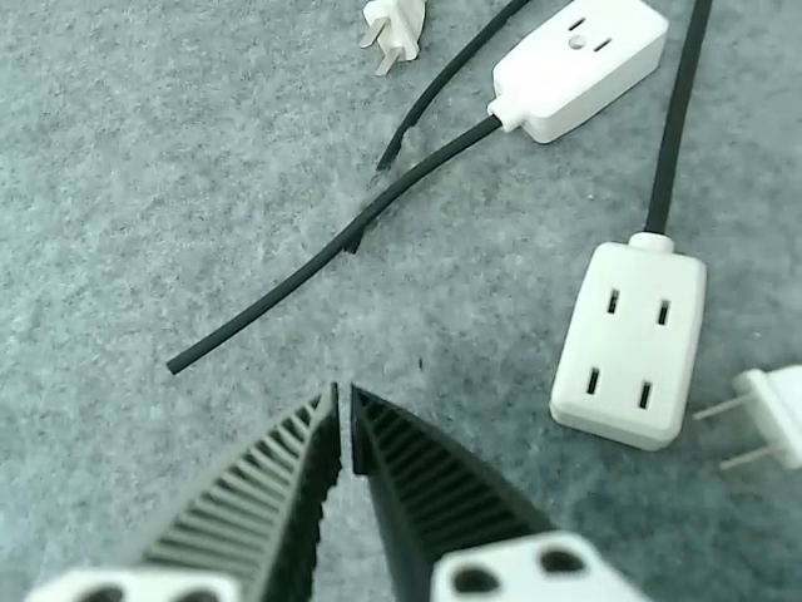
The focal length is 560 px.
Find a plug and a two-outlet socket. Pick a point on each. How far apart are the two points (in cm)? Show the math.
Plug: at (763, 419), depth: about 13.8 cm
Two-outlet socket: at (633, 341), depth: about 14.0 cm
Gap across the image: about 3.6 cm
Depth gap = 14.0 - 13.8 = 0.2 cm
Distance = sqrt(gap across the image^2 + depth gap^2) = sqrt(3.6^2 + 0.2^2) = 3.6 cm
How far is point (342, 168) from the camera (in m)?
0.209
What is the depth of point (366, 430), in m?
0.109
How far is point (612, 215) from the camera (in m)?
0.175
